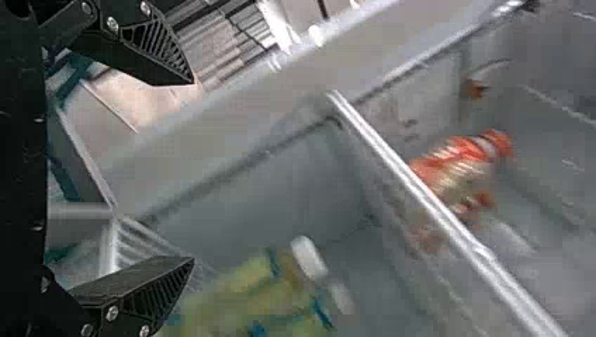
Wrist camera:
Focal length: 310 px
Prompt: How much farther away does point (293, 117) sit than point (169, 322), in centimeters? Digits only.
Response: 7.0

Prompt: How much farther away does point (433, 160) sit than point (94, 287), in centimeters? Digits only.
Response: 19.7

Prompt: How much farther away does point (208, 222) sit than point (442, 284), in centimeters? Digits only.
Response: 8.1

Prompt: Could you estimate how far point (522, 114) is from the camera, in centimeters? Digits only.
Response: 48.8

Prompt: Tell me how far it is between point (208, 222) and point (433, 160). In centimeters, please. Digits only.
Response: 30.1

